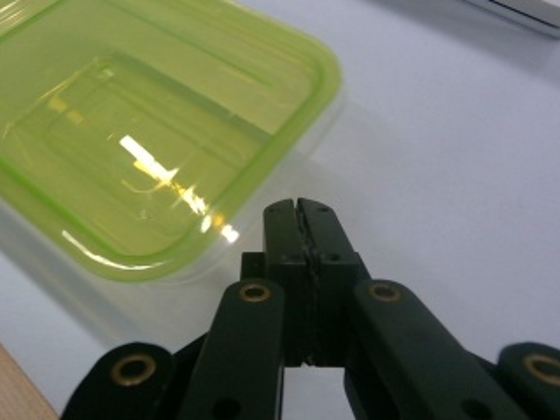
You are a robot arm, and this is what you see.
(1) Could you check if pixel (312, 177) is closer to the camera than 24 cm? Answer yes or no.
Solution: Yes.
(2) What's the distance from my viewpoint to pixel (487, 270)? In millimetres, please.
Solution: 160
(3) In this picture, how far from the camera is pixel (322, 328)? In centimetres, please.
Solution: 8
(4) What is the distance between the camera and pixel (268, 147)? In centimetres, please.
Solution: 18
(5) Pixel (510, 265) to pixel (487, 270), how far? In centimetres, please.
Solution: 1
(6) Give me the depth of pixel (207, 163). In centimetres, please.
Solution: 18
